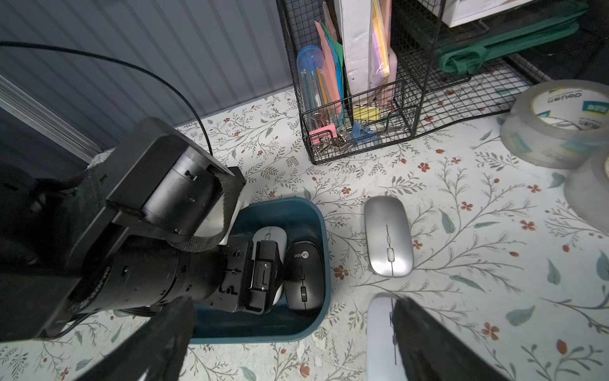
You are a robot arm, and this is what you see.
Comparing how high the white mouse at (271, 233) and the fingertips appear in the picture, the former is higher.
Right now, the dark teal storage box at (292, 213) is 23.7 centimetres from the gripper tips.
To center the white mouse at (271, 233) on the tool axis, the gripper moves 4.0 centimetres left and 12.5 centimetres down.
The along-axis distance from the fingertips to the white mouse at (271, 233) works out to 20.9 centimetres.
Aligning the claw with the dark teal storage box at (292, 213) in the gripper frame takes 0.6 centimetres left and 9.5 centimetres down.
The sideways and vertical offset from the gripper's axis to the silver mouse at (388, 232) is 12.3 centimetres right and 9.2 centimetres down.
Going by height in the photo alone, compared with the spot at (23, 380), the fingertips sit higher.
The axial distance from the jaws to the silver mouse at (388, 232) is 17.1 centimetres.
